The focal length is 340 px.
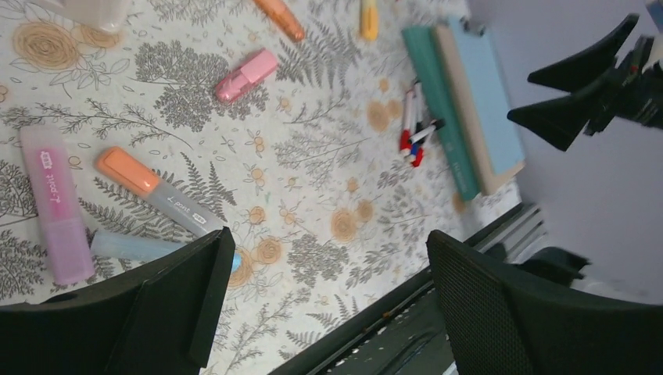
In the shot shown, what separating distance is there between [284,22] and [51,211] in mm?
303

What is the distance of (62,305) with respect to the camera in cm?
6.2

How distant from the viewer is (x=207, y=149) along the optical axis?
33.0cm

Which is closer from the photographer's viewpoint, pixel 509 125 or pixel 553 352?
pixel 553 352

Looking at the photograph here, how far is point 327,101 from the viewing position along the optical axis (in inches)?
17.02

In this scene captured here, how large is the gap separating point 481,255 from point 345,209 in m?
0.319

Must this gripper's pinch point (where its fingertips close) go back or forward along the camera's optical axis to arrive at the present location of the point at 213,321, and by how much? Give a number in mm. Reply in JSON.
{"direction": "back", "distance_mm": 25}

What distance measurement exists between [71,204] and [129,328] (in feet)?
0.752

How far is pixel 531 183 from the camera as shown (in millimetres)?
780

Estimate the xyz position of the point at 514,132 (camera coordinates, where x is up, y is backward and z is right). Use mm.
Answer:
(132, -746, 404)

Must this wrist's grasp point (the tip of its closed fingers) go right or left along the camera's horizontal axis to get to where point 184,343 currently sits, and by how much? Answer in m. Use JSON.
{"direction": "left", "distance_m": 0.043}

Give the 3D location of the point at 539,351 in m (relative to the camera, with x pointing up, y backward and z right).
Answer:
(-0.032, -0.067, 0.042)

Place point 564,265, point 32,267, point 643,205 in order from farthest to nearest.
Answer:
point 643,205 → point 564,265 → point 32,267

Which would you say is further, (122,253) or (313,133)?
(313,133)

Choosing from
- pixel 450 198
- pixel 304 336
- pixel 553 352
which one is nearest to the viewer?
pixel 553 352

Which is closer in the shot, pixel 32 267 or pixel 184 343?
pixel 184 343

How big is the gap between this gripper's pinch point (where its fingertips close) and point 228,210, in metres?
0.211

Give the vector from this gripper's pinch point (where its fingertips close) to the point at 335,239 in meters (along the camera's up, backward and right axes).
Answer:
(-0.040, -0.261, 0.005)

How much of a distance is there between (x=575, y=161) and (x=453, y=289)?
2.492 ft

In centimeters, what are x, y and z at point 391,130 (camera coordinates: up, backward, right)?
(9.0, -50.0, 8.7)

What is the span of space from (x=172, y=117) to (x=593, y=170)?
2.571 feet

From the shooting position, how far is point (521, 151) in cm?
75.0

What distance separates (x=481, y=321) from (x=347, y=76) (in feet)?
1.367

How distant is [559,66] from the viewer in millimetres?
432

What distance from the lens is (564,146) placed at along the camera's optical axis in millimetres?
393

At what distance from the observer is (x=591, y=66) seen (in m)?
0.412

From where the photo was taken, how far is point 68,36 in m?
0.272
